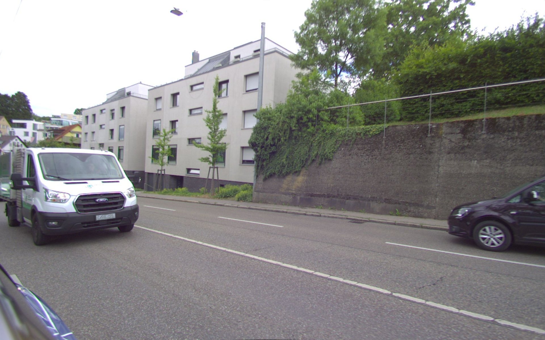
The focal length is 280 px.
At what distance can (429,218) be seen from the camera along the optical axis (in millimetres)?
9671

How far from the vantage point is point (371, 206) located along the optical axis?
11158mm

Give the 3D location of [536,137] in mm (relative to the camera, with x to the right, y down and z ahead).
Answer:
(7812, -883, 8261)

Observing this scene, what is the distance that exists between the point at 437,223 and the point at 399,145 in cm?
323

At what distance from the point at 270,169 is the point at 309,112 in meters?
3.43

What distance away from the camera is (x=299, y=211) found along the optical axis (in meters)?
11.9

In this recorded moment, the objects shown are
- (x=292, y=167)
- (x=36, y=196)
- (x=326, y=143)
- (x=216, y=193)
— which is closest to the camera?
(x=36, y=196)

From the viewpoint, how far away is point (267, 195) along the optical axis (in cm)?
1484

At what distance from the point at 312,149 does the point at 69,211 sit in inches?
386

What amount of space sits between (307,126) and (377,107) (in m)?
4.88

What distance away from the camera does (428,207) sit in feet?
32.4

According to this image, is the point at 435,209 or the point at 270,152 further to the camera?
the point at 270,152

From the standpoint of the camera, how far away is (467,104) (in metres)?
11.9

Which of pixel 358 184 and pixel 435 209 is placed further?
pixel 358 184

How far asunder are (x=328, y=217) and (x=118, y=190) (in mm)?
7137

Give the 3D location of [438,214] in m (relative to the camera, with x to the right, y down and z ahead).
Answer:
(5.79, 1.51, 9.64)

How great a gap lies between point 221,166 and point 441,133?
17.7 m

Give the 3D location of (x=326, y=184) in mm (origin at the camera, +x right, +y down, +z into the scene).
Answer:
(2592, 653, 12678)

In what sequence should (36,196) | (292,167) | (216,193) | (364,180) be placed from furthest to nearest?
(216,193) > (292,167) > (364,180) > (36,196)

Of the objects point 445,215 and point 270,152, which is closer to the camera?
point 445,215

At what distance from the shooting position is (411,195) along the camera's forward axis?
10290 mm

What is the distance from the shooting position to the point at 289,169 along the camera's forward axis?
45.9 ft

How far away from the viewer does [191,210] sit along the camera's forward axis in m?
12.8
